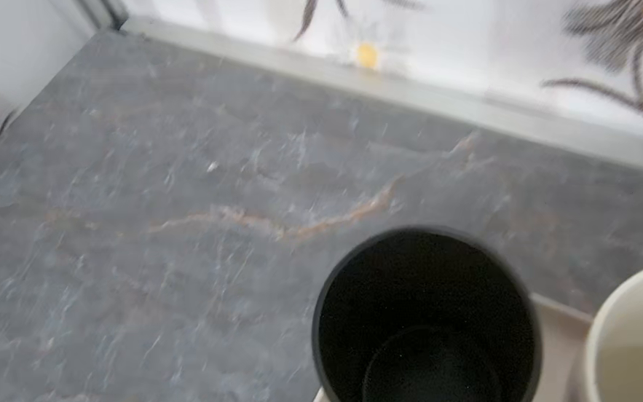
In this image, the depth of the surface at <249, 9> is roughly 17.6in.
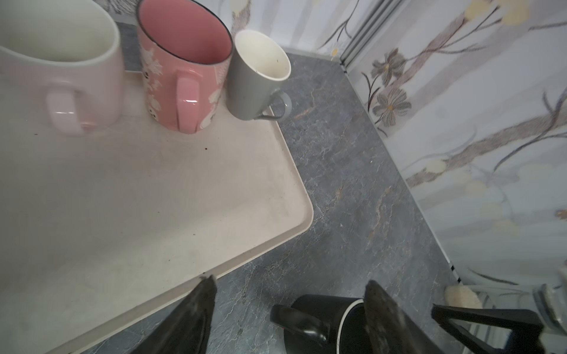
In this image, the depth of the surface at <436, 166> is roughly 21.4in.
